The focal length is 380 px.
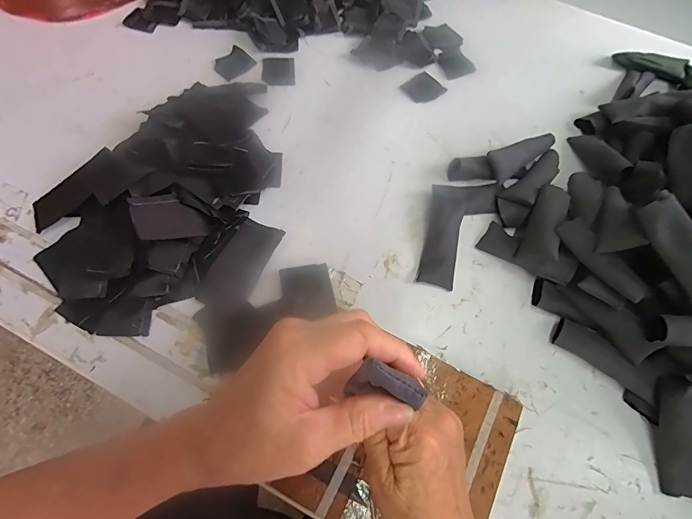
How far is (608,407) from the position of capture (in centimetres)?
39.1

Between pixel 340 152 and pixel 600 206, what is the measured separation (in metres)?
0.32

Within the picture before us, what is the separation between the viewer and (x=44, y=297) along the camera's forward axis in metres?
0.41

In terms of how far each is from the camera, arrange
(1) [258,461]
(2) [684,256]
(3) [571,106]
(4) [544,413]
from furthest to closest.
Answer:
(3) [571,106], (4) [544,413], (2) [684,256], (1) [258,461]

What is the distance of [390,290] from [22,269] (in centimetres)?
41.7

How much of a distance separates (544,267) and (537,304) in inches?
1.67

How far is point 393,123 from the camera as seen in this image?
0.54 m

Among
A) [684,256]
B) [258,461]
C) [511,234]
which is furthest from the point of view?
[511,234]

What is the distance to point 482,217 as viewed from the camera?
47.7 cm

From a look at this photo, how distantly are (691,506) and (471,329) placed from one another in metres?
0.25

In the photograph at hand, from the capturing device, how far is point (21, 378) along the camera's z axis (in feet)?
3.57

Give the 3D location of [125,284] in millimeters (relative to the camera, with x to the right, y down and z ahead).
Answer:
(-231, 26, 396)

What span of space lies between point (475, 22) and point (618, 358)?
21.90 inches

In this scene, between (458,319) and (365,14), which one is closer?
(458,319)

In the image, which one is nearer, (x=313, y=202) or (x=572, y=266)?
(x=572, y=266)

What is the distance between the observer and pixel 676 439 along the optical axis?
358 millimetres

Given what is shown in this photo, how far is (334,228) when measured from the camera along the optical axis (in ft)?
1.53

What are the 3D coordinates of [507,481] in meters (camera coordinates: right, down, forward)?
(0.155, 0.213, 0.361)

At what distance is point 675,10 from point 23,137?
1.03 m

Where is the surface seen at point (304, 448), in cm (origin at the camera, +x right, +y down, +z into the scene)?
(-1.9, 8.5, 17.0)

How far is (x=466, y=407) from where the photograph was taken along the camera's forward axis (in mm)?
375

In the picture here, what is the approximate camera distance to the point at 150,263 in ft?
1.31

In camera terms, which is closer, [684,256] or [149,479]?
[149,479]
